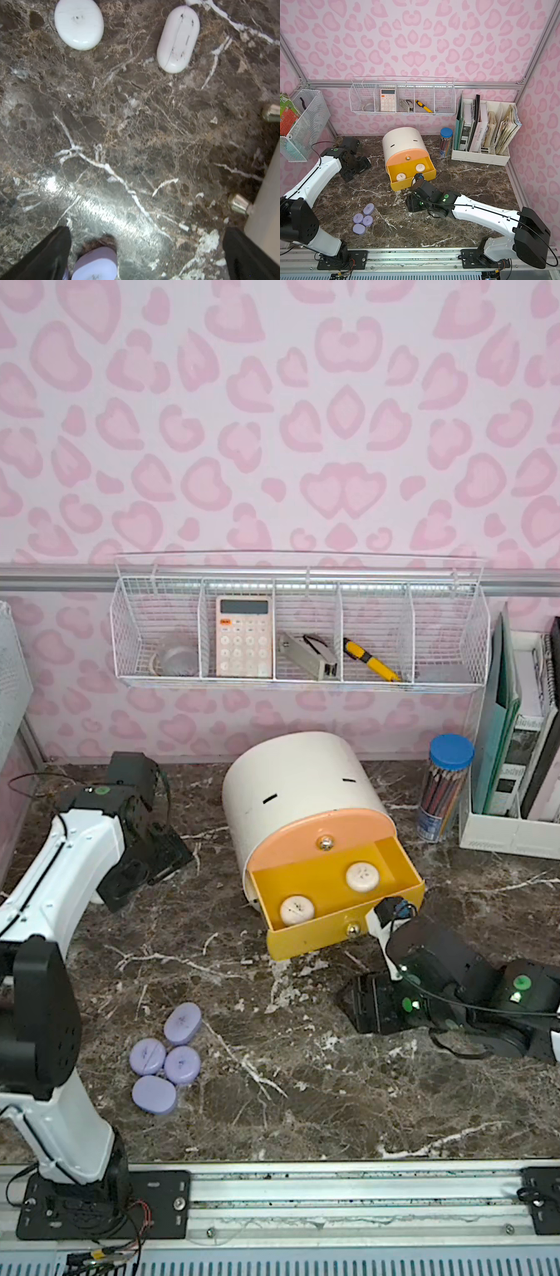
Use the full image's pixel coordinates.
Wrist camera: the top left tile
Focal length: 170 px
Which way should the end effector shift to line up with the small lilac-tinted rounded case at x=94, y=270, left or right? Answer: left
wrist cam: the small lilac-tinted rounded case at x=94, y=270 above or below the jaws' center line, how far
(in mm) Answer: down by 148
Find the depth of the small lilac-tinted rounded case at x=94, y=270. (in mm) Number only. Answer: 217
